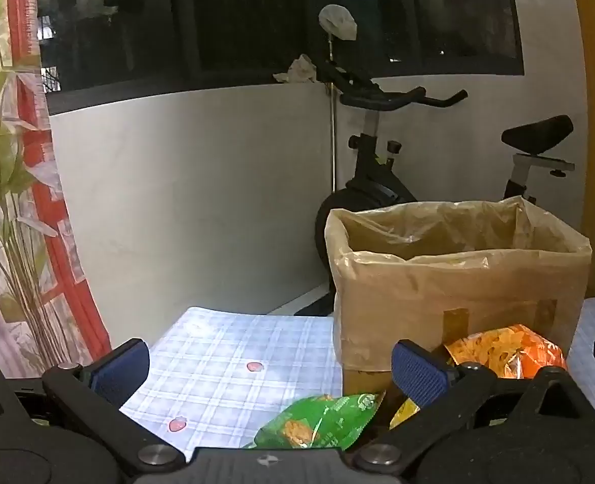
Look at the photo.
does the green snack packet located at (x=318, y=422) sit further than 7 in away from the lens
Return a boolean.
True
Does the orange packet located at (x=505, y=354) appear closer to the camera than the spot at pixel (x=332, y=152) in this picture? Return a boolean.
True
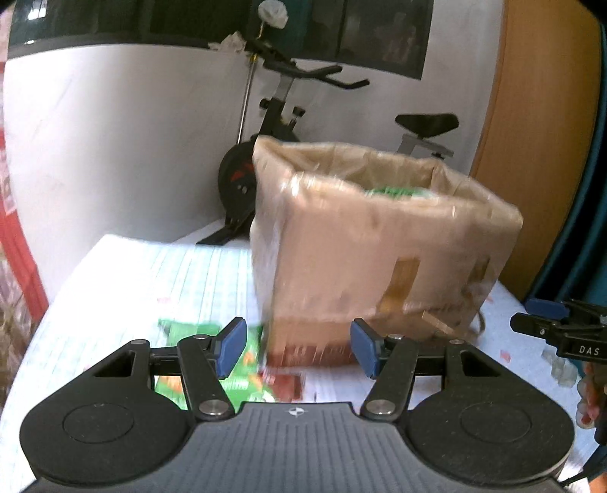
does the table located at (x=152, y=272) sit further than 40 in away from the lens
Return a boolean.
False
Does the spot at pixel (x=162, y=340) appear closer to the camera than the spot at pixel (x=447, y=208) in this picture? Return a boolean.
False
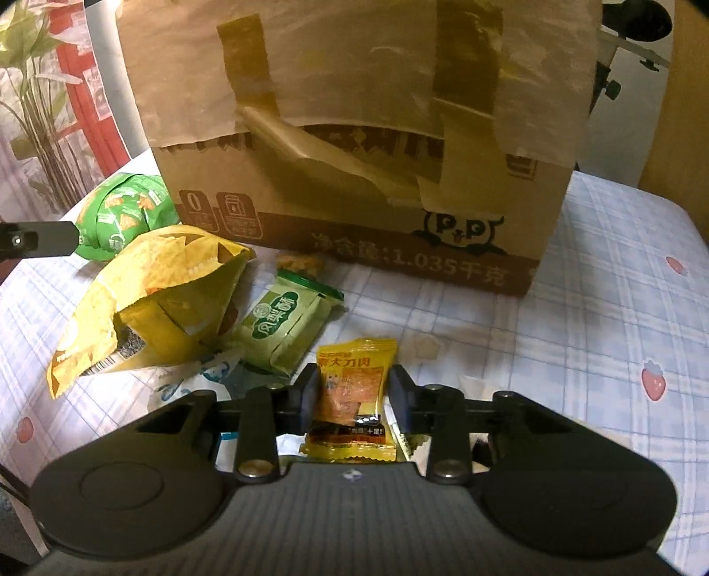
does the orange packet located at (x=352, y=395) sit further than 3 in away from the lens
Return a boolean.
True
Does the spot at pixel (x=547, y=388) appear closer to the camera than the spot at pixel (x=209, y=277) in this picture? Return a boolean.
False
